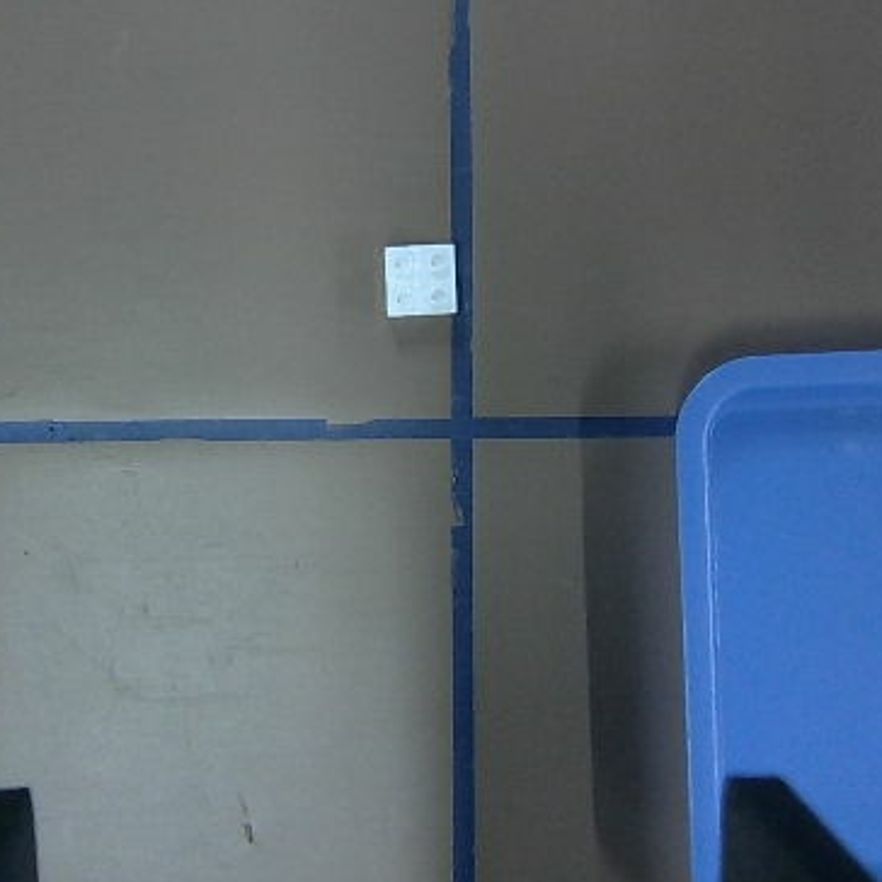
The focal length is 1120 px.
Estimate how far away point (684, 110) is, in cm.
52.2
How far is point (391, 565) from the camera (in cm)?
53.3
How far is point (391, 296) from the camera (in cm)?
50.9
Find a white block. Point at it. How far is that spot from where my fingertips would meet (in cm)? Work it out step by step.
Where the fingertips would meet: pixel (369, 807), depth: about 16.0 cm
White block: pixel (417, 272), depth: about 50.8 cm
Ahead = object depth - fingertip depth = 50.8 - 16.0 = 34.8 cm
Right of the fingertips: about 4.9 cm
Down from the fingertips: about -11.7 cm
Distance = sqrt(ahead^2 + right^2 + down^2) = sqrt(34.8^2 + 4.9^2 + (-11.7)^2) = 37.0 cm
